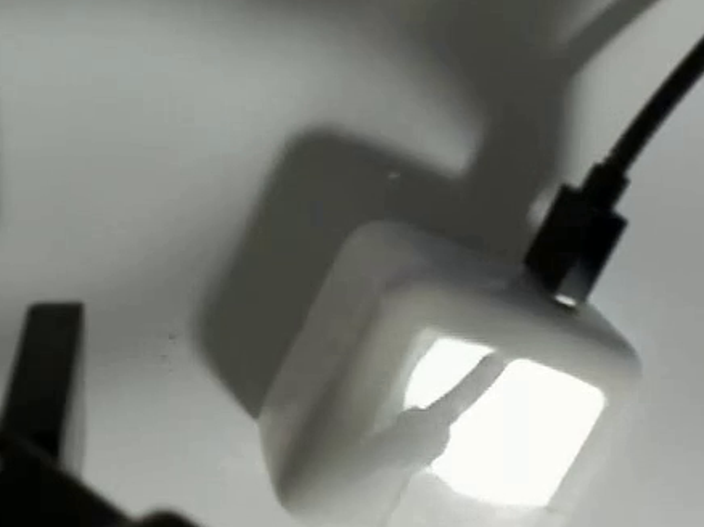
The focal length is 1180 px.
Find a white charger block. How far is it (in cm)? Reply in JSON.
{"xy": [455, 379], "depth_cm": 16.8}
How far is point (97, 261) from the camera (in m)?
0.195
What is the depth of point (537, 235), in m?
0.187
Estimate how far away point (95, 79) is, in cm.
18.5
